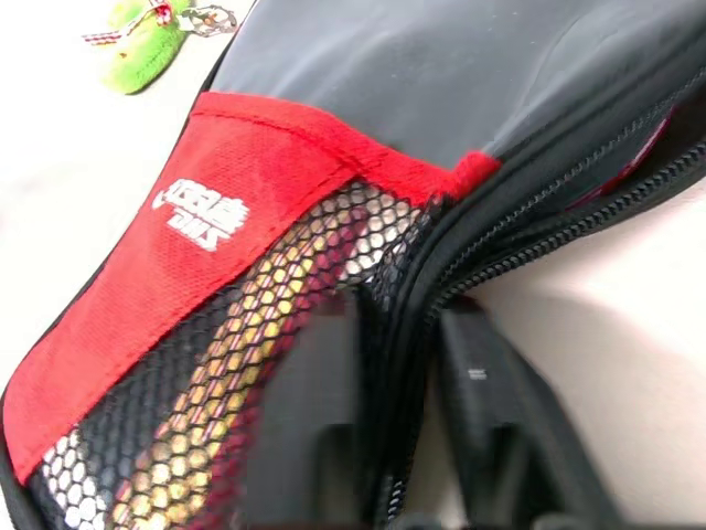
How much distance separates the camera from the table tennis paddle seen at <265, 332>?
94 millimetres
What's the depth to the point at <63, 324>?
123 millimetres
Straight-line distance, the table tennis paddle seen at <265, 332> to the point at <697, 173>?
93 millimetres
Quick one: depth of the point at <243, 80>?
132 millimetres
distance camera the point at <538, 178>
83 millimetres
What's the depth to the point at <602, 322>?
90 millimetres
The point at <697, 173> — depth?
85 millimetres
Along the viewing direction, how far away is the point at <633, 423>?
81 millimetres
